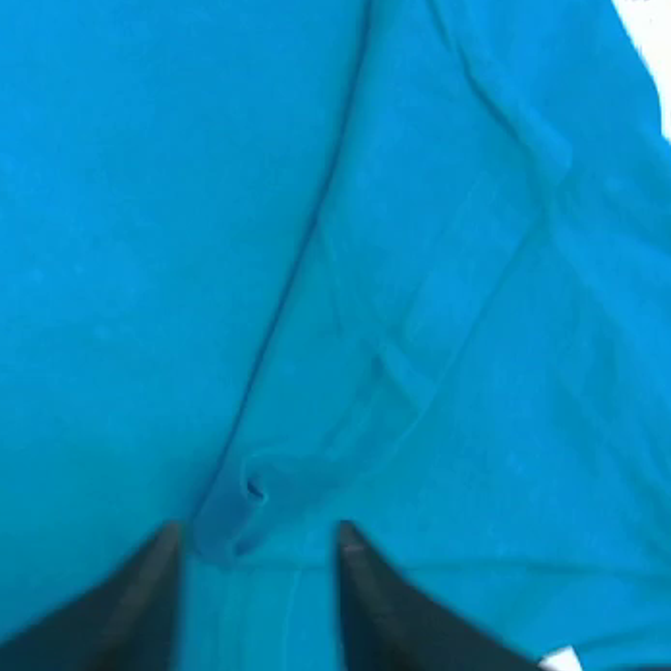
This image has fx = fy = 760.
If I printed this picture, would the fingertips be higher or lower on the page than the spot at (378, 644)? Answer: Higher.
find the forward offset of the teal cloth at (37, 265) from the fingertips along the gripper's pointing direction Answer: 0.089 metres.
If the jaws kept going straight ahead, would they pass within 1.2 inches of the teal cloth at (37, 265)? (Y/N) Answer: N.
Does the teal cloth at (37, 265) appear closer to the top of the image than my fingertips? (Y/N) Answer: Y.
